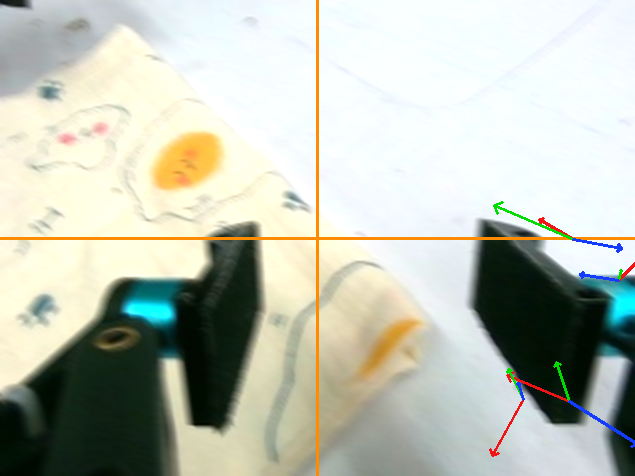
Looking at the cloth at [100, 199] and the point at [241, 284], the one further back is the cloth at [100, 199].
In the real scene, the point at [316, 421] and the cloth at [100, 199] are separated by 16 centimetres, point to point.
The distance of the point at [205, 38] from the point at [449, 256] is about 23 centimetres.
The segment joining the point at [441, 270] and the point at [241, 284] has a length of 9 centimetres.
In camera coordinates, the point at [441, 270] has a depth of 15 centimetres.
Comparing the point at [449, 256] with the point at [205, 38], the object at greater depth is the point at [205, 38].
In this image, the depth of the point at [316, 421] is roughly 13 centimetres.
